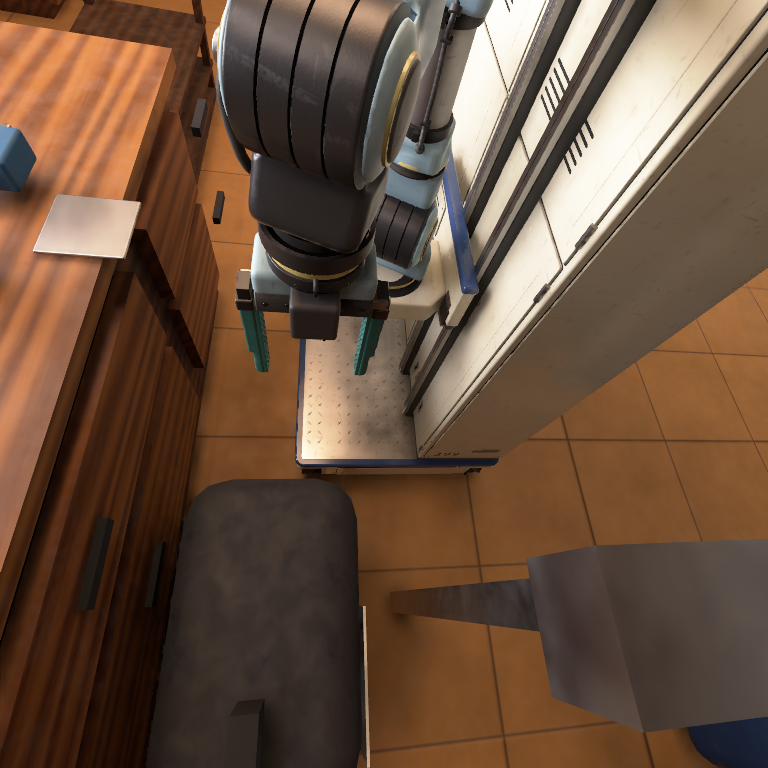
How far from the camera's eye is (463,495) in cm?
134.3

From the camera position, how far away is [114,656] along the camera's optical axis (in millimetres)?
687

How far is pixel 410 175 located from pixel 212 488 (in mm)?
670

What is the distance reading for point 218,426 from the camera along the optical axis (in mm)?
1309

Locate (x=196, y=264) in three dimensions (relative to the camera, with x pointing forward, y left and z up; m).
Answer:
(1.098, 0.489, 0.312)

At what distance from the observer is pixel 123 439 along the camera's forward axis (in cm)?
69.5

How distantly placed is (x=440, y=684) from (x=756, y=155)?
1.242m

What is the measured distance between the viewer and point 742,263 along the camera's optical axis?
0.506 meters

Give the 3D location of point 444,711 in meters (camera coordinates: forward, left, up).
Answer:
(1.076, -0.155, -0.838)

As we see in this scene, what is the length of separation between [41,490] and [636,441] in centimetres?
170.2

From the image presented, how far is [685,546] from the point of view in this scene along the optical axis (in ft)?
0.581

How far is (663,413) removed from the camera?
5.345ft

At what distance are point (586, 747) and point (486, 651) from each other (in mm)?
329

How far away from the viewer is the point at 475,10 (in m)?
0.404

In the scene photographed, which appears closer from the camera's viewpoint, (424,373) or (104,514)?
(104,514)

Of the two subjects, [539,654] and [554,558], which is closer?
[554,558]

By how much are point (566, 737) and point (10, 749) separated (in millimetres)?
1211

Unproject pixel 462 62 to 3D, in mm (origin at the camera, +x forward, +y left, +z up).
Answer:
(468, -87, 358)

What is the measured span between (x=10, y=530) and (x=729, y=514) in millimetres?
1936

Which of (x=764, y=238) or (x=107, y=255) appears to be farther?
(x=107, y=255)

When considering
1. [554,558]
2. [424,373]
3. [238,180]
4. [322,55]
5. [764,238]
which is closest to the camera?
[322,55]

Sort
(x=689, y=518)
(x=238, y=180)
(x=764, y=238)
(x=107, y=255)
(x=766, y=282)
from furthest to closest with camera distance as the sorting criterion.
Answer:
(x=766, y=282) → (x=238, y=180) → (x=689, y=518) → (x=107, y=255) → (x=764, y=238)

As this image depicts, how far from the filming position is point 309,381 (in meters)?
1.255
